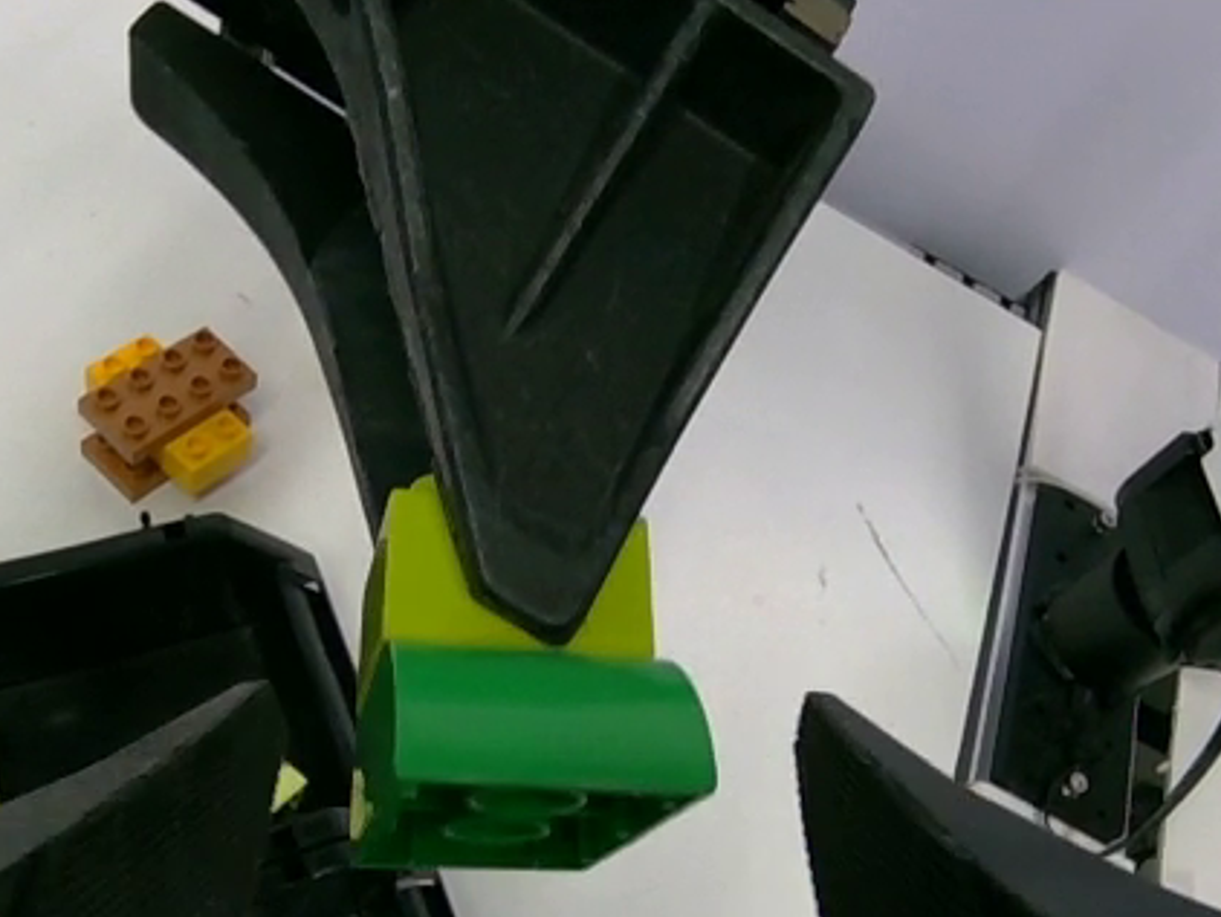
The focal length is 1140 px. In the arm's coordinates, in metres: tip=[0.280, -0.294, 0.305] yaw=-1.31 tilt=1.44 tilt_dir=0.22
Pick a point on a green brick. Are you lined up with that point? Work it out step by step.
Green brick: at (501, 759)
Where the gripper would land if it went straight down: (532, 711)
Gap right in the image ~ -0.012 m
Gap up in the image ~ -0.022 m
Image right, in the arm's axes = (cos(yaw), sin(yaw)) = (cos(-1.31), sin(-1.31)) = (0.258, -0.966)
Image up, in the arm's axes = (-sin(yaw), cos(yaw)) = (0.966, 0.258)
Move = gap right * image right + gap up * image up = -0.012 * (0.258, -0.966) + (-0.022) * (0.966, 0.258) = (-0.024, 0.006) m
Goal = tip + move = (0.280, -0.294) + (-0.024, 0.006) = (0.256, -0.288) m
Distance to move = sqrt((-0.024)**2 + 0.006**2) = 0.025 m
Lined up (within 0.02 m)? 0.025 >= 0.02, so no
